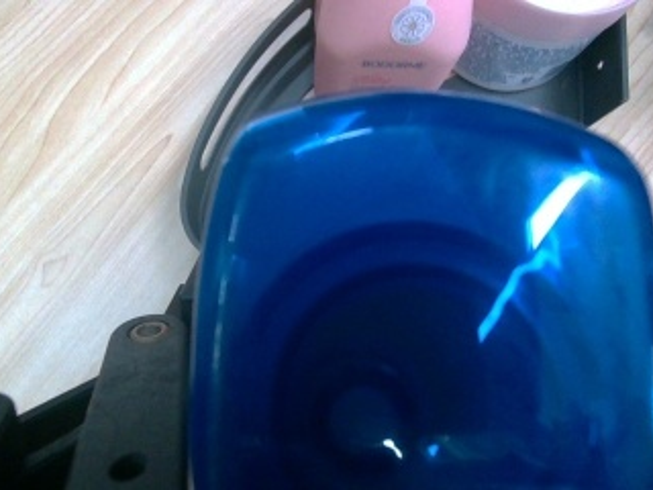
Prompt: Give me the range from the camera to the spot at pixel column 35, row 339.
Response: The depth is 231 millimetres.

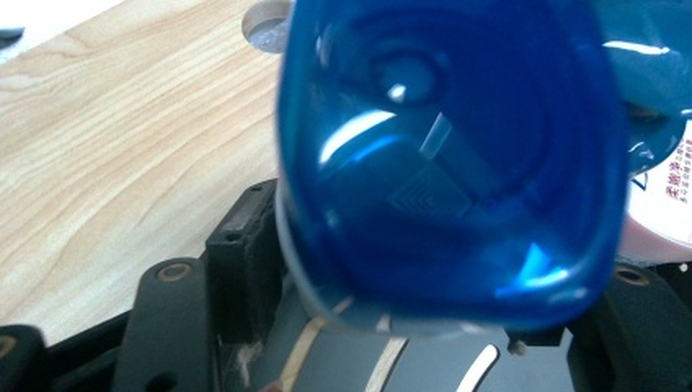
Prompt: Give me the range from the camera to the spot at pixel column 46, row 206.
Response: The depth is 190 millimetres.

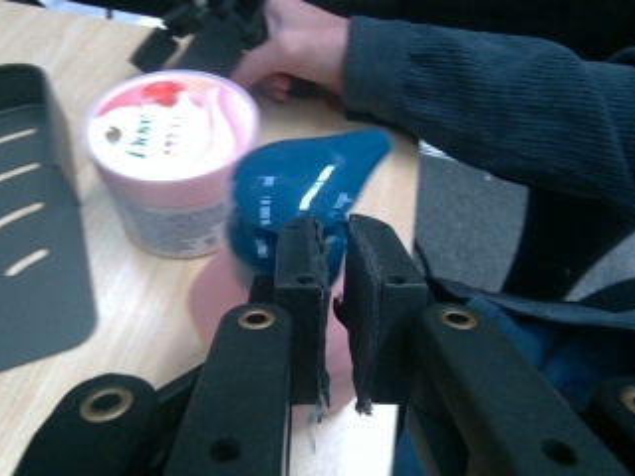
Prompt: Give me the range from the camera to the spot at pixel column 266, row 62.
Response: The depth is 306 millimetres.

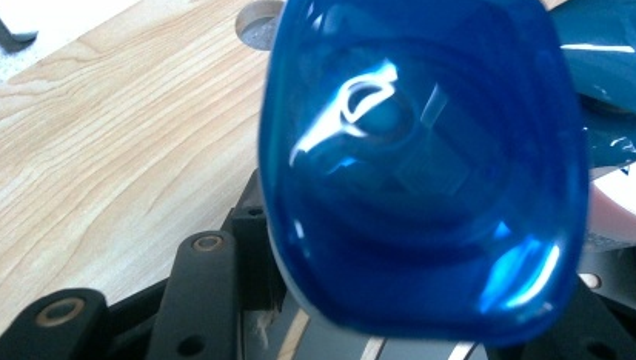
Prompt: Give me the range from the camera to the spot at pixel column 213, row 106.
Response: The depth is 224 millimetres.

